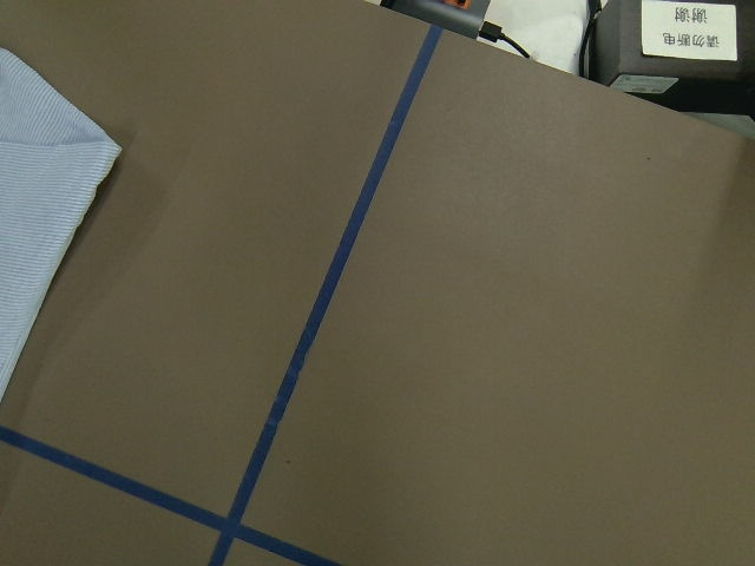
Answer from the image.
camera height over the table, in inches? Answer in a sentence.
The lens's height over the table is 15.7 inches.
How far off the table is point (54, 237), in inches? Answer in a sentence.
Relative to the table, the height of point (54, 237) is 0.9 inches.
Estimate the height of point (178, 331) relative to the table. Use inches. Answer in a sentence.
Measured up from the table, point (178, 331) is at 0.0 inches.
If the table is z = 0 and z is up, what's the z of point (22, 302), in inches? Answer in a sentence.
Point (22, 302) is 0.7 inches above the table.
